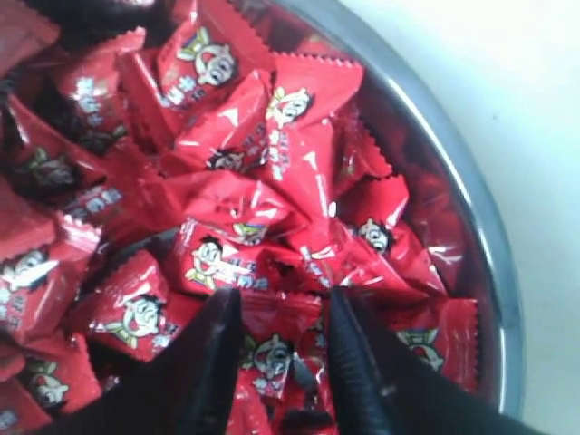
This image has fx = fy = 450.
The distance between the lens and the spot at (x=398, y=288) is 0.126 m.
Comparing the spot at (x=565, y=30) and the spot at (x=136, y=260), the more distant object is the spot at (x=565, y=30).
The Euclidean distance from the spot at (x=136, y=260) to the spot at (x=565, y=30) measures 0.159 m.
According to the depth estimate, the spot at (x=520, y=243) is 0.159 m from the camera.
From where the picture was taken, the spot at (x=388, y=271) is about 0.126 m away.
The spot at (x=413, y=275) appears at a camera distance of 0.131 m.
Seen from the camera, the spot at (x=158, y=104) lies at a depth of 0.127 m.
